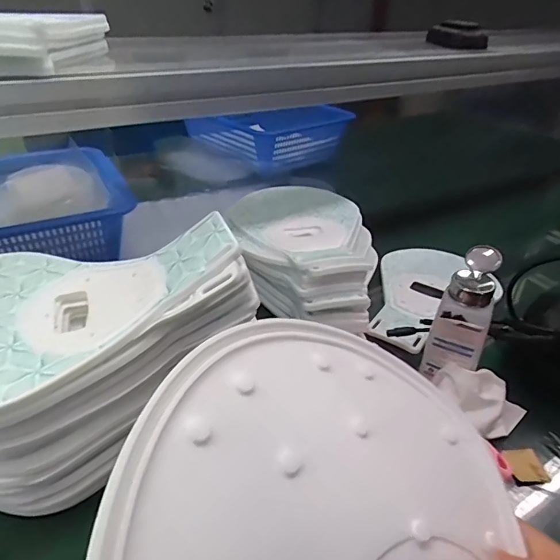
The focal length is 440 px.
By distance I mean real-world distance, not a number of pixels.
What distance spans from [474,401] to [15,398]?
38.9 centimetres

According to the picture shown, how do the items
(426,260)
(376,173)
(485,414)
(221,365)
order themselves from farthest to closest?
(376,173), (426,260), (485,414), (221,365)

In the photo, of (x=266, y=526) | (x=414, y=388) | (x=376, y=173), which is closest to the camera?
(x=266, y=526)

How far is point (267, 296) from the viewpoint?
581 mm

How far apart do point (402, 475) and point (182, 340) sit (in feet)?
0.706

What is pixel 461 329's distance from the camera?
43.8cm

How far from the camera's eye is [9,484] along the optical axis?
30.3 cm

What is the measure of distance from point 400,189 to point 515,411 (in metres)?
1.101

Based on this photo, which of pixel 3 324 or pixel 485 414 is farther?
pixel 485 414

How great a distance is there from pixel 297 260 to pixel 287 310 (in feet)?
0.372

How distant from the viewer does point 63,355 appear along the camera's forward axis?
0.299 meters

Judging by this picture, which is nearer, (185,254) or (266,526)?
(266,526)

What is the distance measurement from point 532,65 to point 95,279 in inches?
22.85

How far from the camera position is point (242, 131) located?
0.901m

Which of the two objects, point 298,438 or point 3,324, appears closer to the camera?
point 298,438

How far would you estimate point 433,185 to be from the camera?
1.350 m

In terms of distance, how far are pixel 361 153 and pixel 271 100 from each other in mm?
1234

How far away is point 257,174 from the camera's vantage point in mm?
956

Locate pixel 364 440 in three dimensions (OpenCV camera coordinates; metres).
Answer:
(0.033, 0.062, 0.171)

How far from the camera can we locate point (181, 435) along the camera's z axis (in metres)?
0.131

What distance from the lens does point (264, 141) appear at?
0.906 m

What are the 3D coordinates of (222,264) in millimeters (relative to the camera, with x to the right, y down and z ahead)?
(-42, -12, 325)

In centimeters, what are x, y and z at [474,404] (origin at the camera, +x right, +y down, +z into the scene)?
(19.0, 12.2, 43.3)
